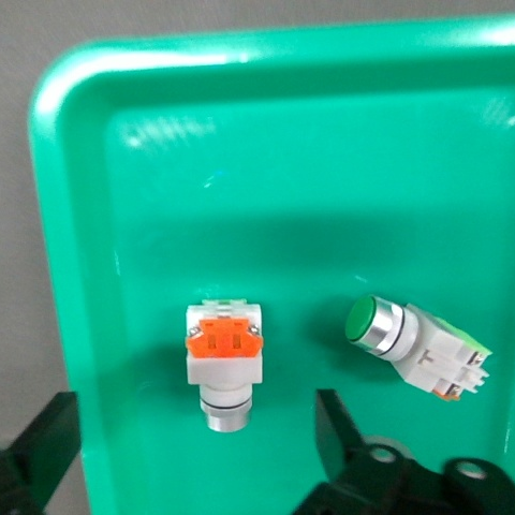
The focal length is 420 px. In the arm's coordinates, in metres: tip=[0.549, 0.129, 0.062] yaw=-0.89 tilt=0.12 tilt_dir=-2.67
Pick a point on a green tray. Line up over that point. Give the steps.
Green tray: pixel (297, 172)
Spot straight below the gripper: (205, 374)
Offset right in the image ~ 0.047 m
Offset up in the image ~ 0.095 m
Image right, in the arm's axes = (cos(yaw), sin(yaw)) = (cos(-0.89), sin(-0.89)) = (0.629, -0.777)
Image up, in the arm's axes = (-sin(yaw), cos(yaw)) = (0.777, 0.629)
Move = offset right * image right + offset up * image up = 0.047 * (0.629, -0.777) + 0.095 * (0.777, 0.629) = (0.103, 0.023) m
Goal = tip + move = (0.549, 0.129) + (0.103, 0.023) = (0.652, 0.152) m
Distance to move = sqrt(0.103**2 + 0.023**2) = 0.106 m
Lined up before the move (within 0.02 m)? 0.106 >= 0.02, so no
